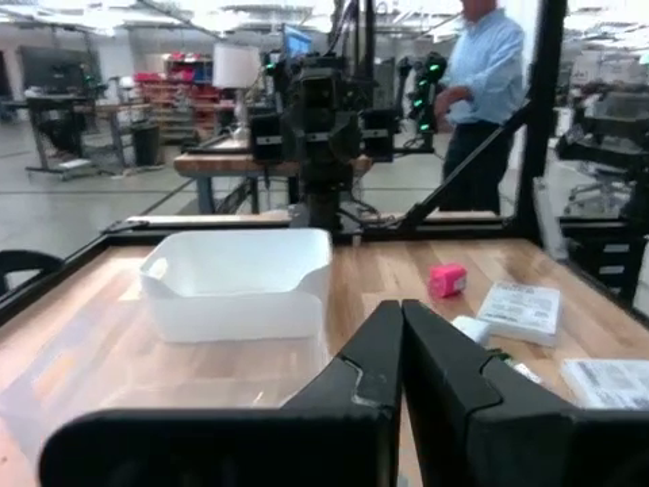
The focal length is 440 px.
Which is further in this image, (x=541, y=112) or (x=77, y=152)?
(x=77, y=152)

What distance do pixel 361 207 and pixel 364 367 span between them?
743mm

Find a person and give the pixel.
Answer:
[482, 68]

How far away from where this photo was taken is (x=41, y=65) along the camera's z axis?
201.87 inches

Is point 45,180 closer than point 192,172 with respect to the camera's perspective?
No

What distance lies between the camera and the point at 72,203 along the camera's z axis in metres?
4.66

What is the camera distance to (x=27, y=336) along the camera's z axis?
507mm

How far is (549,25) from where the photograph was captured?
656mm

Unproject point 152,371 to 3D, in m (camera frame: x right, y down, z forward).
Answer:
(-0.163, 0.122, 0.433)

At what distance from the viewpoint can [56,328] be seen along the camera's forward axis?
52.5cm

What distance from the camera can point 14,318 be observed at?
550 millimetres

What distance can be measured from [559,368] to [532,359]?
0.086 ft

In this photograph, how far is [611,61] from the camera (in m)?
3.24

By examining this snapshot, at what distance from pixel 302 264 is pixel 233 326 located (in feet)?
0.47

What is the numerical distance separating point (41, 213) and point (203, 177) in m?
3.25

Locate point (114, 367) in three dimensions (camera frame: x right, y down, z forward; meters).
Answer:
(-0.203, 0.120, 0.444)

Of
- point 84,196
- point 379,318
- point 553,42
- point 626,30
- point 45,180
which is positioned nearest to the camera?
point 379,318

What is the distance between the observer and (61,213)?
169.88 inches
